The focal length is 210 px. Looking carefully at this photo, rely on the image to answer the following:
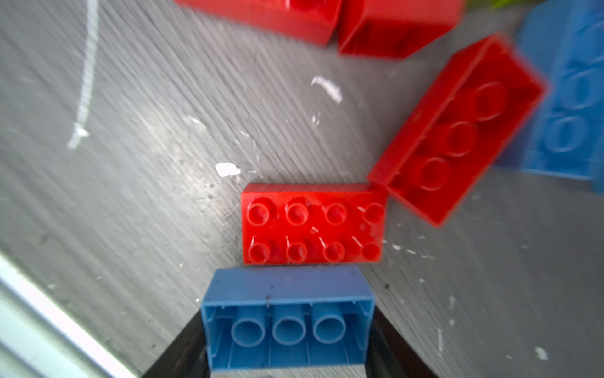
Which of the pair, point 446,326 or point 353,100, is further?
point 446,326

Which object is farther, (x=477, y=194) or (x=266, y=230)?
(x=477, y=194)

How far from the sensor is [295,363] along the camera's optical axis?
0.076 m

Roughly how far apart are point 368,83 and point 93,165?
136mm

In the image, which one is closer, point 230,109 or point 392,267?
point 230,109

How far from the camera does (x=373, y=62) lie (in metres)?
0.097

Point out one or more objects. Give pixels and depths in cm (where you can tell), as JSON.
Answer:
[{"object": "blue brick", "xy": [288, 284]}, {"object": "red brick", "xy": [312, 224], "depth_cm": 9.2}, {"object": "table", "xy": [130, 196], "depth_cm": 10.5}]

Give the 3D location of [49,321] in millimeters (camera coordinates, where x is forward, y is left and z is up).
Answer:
(118, 134, -69)

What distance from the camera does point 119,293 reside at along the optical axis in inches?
4.57

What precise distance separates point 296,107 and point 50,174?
0.122 meters

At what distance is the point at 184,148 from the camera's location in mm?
102

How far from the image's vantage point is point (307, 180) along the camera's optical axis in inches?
4.24

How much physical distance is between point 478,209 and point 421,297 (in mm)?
56

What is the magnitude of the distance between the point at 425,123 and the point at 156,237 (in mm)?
135

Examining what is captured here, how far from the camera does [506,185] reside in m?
0.112

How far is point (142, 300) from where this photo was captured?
0.118m

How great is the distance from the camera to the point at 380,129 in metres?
0.104

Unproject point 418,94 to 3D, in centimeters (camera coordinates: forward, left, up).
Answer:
(10.1, -6.1, 4.3)
